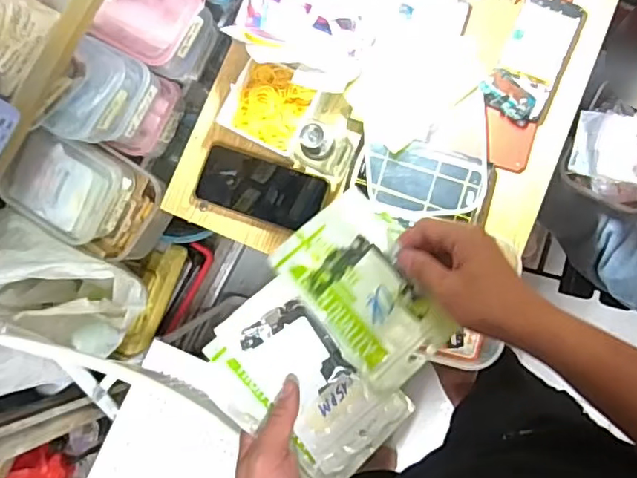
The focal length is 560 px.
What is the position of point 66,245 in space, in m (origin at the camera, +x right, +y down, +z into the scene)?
(-0.345, 0.006, 0.824)

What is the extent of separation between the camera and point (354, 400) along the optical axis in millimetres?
483

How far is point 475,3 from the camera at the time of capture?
2.171ft

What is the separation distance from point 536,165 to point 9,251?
68.8cm

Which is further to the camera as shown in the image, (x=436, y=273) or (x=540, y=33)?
(x=540, y=33)

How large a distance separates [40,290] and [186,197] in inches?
10.76

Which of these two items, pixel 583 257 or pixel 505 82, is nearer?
pixel 505 82

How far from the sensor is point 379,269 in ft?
1.625

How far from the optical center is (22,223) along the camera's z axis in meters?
0.840

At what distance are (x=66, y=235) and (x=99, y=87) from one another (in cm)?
22.5

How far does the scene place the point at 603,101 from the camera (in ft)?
2.303

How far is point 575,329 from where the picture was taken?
1.295ft

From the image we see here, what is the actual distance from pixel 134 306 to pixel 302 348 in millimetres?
438

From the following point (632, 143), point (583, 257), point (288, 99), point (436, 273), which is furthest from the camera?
point (583, 257)

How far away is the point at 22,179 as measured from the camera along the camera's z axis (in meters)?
0.868

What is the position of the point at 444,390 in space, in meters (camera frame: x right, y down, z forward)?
(0.290, 0.343, 1.286)

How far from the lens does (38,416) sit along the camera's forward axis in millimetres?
877

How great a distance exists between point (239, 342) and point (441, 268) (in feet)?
0.586

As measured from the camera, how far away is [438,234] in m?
0.467

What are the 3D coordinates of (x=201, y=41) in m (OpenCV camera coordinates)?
(-0.178, -0.307, 0.875)

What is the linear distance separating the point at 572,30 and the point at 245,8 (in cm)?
39.4

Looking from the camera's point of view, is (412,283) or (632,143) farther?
(632,143)

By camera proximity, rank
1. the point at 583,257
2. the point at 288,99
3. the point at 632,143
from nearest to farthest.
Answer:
the point at 632,143
the point at 288,99
the point at 583,257
